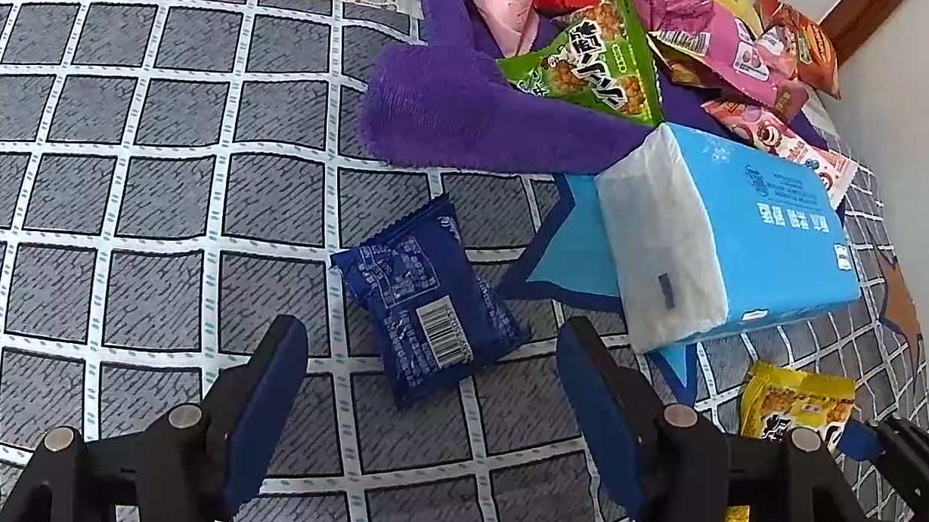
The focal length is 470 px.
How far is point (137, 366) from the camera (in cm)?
12.0
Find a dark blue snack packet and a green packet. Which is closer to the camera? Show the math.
Dark blue snack packet: pixel (429, 310), depth ≈ 14.9 cm
Green packet: pixel (591, 61), depth ≈ 20.1 cm
Depths: 14.9 < 20.1
Answer: dark blue snack packet
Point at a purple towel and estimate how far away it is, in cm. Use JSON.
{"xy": [440, 102], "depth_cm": 17.1}
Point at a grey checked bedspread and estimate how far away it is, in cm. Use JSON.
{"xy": [61, 208], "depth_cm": 13.3}
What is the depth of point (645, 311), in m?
0.18
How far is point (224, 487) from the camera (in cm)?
6.2
